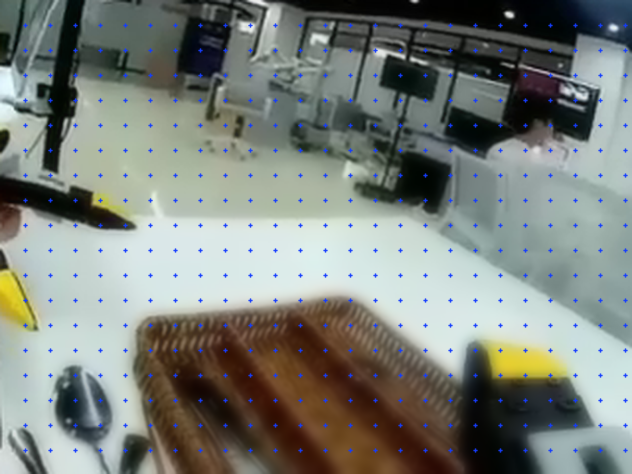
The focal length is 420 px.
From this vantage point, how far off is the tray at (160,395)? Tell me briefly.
About 0.278 meters.
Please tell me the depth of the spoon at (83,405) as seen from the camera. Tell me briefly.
I'd say 0.257 meters.
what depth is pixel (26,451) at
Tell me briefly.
Roughly 0.213 meters from the viewpoint.
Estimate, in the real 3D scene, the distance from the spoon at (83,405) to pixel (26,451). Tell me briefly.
About 0.059 meters.
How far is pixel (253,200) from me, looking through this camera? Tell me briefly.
The depth is 3.223 meters.
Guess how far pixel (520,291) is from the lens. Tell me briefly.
That's 0.816 meters.
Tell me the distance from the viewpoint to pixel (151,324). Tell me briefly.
Approximately 0.326 meters.
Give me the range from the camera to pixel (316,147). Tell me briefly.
5.402 meters from the camera.
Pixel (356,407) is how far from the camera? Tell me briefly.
It's 0.361 meters away.
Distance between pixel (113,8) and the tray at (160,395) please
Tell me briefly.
Approximately 5.944 meters.
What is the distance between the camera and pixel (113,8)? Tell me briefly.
Estimated at 4.567 meters.
